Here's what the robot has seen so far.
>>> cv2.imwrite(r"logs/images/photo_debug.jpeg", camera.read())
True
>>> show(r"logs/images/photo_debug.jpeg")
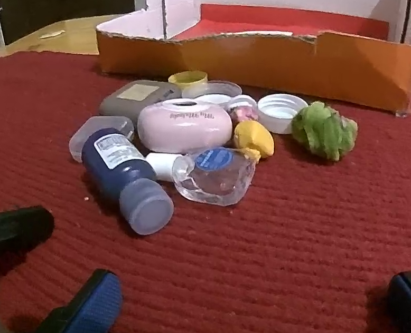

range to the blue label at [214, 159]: 5.9 inches
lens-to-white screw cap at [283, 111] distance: 8.0 inches
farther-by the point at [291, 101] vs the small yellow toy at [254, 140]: 1.7 inches
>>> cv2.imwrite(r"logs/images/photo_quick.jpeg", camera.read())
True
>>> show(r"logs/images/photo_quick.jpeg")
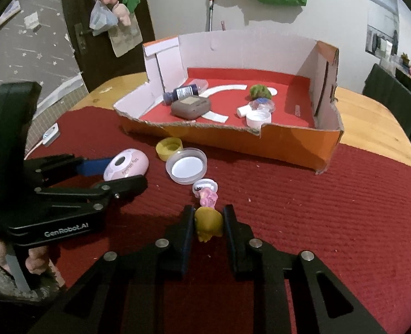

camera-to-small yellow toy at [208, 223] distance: 4.1 inches
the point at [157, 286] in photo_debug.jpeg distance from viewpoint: 4.6 inches
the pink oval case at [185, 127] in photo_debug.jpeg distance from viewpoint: 6.4 inches
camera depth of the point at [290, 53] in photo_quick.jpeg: 8.9 inches
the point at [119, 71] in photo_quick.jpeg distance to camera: 42.4 inches
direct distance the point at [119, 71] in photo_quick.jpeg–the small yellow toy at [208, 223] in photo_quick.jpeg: 56.1 inches
